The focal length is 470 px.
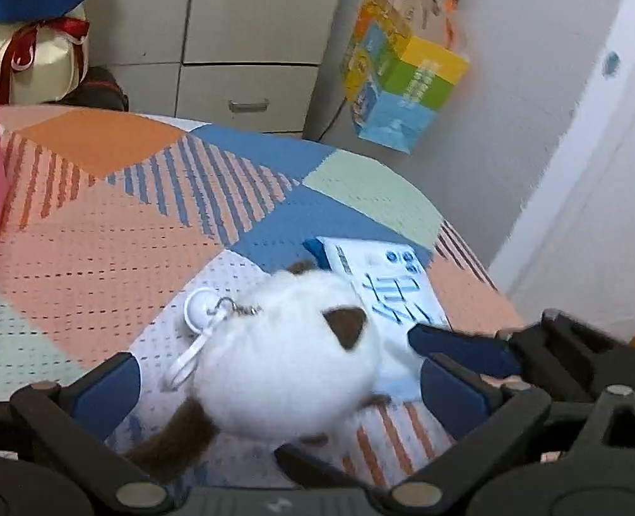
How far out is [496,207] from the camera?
2.230ft

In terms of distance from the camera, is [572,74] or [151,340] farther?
[572,74]

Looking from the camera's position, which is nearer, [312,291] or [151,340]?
[312,291]

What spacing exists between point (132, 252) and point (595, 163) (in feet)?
2.137

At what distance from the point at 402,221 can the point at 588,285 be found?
2.403ft

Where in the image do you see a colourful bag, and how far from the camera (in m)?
[404,86], 0.673 m

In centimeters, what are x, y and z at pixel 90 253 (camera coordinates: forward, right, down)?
(26.6, -13.9, -0.2)

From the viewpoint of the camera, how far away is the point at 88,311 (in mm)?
236

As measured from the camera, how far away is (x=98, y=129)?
15.08 inches

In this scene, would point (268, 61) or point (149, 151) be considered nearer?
point (149, 151)

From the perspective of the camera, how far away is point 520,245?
2.272 feet

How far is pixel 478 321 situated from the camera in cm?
32.7

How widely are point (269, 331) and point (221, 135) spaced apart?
0.962ft

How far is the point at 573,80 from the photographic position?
0.525 meters

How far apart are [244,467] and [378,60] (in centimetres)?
66.5

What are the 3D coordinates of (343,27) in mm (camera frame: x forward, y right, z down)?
(995, 69, -529)

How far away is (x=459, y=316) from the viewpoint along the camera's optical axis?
0.323 meters

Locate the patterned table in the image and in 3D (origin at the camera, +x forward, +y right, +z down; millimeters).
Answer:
[120,251], at (274, -122, -4)

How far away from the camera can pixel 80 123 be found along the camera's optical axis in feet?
1.259
